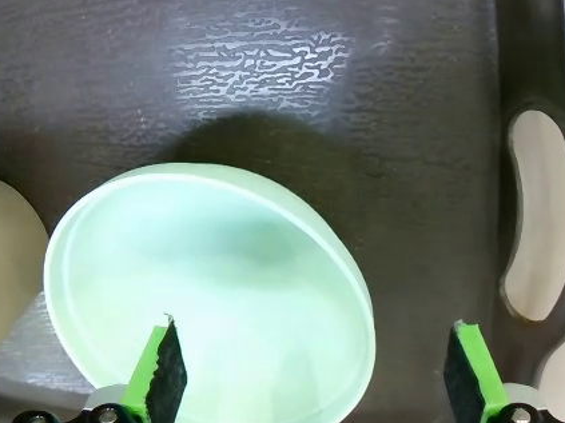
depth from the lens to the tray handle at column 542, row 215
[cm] Looks like 17.2 cm.
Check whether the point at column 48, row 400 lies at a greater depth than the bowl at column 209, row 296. Yes.
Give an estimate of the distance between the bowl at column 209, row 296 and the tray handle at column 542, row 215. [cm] Approximately 13.7 cm.
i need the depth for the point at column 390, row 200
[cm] That's 17.8 cm.
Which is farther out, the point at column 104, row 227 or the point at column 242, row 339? The point at column 242, row 339, I'd say.
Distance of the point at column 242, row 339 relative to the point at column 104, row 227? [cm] ~6.9 cm
